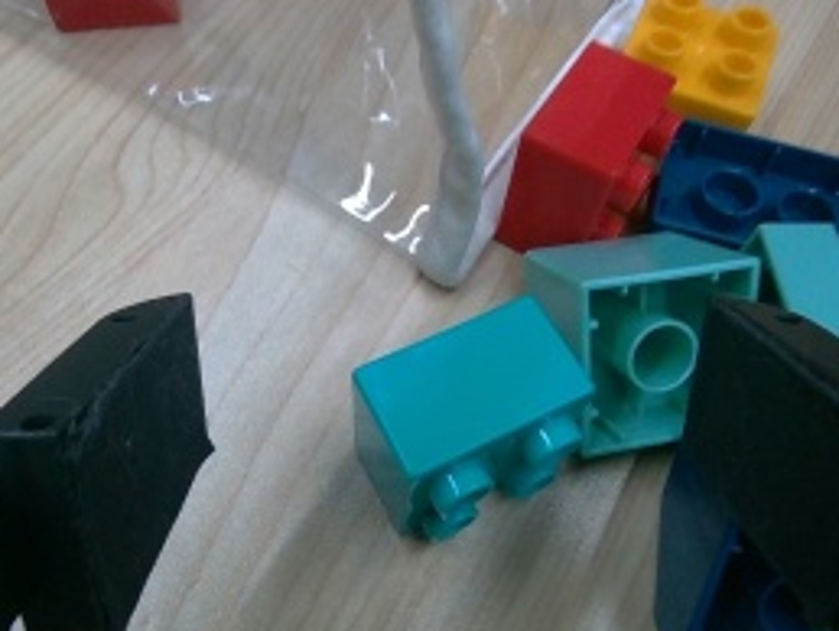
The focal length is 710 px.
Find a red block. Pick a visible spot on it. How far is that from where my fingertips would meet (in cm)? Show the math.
Where the fingertips would meet: at (437, 337), depth ≈ 10.8 cm
Red block: at (599, 131), depth ≈ 12.9 cm
Ahead = object depth − fingertip depth = 12.9 − 10.8 = 2.1 cm
Right of the fingertips ≈ 3.1 cm
Down from the fingertips ≈ -3.9 cm
Total distance = √(ahead² + right² + down²) = √(2.1² + 3.1² + (-3.9)²) = 5.4 cm
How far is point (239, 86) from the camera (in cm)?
17.6
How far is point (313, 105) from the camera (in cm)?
17.4
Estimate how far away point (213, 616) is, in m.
0.119
